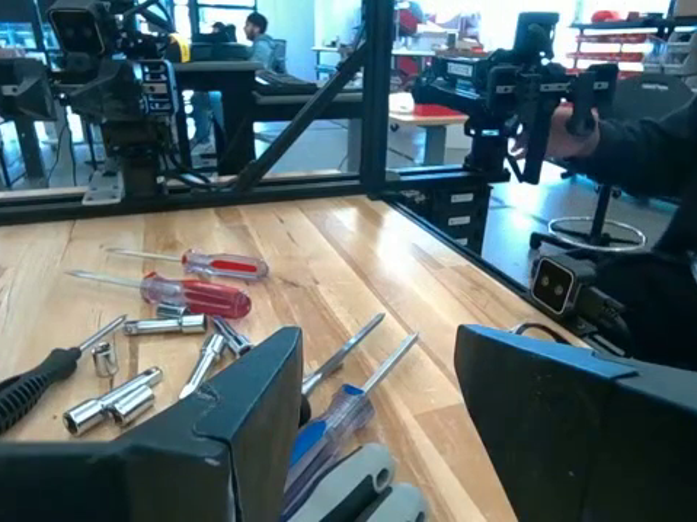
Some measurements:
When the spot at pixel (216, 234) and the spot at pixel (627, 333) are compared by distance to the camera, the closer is the spot at pixel (627, 333).
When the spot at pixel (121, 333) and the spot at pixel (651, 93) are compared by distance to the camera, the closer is the spot at pixel (121, 333).
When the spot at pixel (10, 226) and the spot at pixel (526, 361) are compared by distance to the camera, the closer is the spot at pixel (526, 361).
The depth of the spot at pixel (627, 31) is 130.6 inches.
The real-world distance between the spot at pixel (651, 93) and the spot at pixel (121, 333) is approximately 104.0 inches.
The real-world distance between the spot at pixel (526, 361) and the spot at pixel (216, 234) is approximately 22.8 inches.
